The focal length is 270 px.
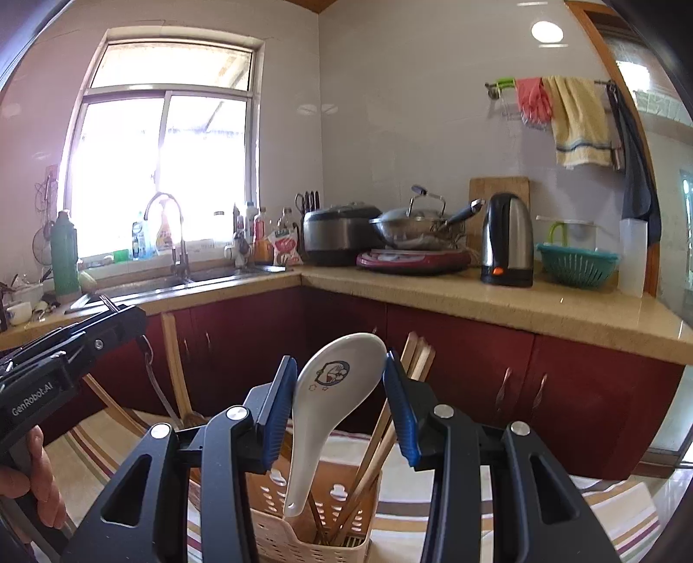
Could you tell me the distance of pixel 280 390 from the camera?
0.092m

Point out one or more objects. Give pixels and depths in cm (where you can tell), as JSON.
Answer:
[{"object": "white spoon", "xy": [329, 403], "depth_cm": 11.3}, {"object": "striped cloth", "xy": [606, 511]}]

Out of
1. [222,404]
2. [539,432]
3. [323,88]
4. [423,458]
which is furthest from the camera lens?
[323,88]

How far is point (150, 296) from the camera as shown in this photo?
60.3cm

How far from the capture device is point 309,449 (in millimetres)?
115

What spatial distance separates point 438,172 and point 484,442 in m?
1.177

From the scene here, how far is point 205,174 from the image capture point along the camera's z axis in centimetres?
119.9

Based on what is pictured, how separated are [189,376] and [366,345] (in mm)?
729

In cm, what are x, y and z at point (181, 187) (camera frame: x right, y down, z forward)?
(-81.3, -56.8, 111.5)

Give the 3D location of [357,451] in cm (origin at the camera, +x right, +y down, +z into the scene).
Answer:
(3.1, 24.1, 36.5)

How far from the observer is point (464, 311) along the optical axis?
18.39 inches

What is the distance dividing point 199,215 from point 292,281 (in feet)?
2.528

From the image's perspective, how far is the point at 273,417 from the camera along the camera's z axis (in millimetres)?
77

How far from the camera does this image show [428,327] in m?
0.546

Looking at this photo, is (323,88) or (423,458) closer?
(423,458)

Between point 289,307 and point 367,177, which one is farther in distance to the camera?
point 367,177

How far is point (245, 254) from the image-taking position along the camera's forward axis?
3.860 feet

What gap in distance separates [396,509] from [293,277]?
72.9 cm
